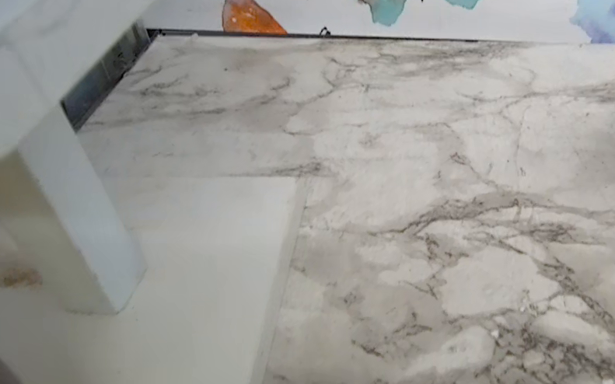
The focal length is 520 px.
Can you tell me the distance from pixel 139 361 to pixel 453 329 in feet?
0.42

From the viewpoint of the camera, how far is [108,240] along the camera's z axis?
244mm

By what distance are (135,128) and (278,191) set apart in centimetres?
13.4

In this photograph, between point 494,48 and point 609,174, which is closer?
point 609,174

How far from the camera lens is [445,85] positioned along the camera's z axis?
373 millimetres

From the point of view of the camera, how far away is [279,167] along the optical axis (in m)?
0.33

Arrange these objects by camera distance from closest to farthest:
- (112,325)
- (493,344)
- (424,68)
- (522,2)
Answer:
(493,344) < (112,325) < (424,68) < (522,2)

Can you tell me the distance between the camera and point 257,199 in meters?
0.29

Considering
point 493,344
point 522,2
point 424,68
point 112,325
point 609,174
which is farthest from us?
point 522,2

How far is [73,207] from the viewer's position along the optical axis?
0.23 m

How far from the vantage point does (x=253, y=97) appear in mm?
391

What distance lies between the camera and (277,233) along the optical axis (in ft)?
0.89

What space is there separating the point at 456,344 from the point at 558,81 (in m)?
0.23

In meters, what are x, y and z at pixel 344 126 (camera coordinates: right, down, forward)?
(0.027, -0.040, 0.352)

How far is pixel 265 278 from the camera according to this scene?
0.824ft

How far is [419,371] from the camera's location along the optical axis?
0.22m

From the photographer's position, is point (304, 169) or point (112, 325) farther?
point (304, 169)

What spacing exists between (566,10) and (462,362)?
331 mm

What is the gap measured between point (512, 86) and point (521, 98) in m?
0.01

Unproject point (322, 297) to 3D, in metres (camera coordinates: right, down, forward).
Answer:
(0.009, 0.047, 0.254)

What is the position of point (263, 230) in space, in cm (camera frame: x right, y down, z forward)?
(-1.9, 1.8, 27.2)

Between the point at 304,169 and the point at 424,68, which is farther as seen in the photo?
the point at 424,68

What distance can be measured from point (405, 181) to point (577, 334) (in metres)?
0.13
